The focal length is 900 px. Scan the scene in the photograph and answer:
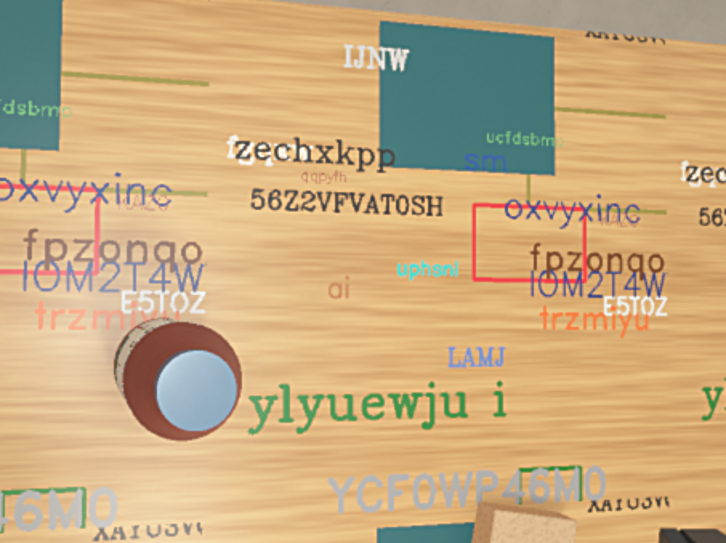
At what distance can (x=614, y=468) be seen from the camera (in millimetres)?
532

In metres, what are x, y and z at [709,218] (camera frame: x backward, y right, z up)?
(-0.558, 0.210, 0.032)

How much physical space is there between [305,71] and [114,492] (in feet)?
0.787

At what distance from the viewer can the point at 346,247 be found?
48.4cm

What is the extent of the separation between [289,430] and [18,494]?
5.43 inches

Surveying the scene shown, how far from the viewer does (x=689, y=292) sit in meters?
0.552

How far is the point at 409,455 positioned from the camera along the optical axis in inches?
19.38

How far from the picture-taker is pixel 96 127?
0.444 m

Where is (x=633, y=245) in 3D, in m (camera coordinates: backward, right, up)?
(-0.541, 0.160, 0.015)

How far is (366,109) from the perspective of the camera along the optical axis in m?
0.490

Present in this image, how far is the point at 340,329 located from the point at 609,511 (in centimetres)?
19.5

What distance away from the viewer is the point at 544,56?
52.6 centimetres

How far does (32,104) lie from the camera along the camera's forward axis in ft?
1.424
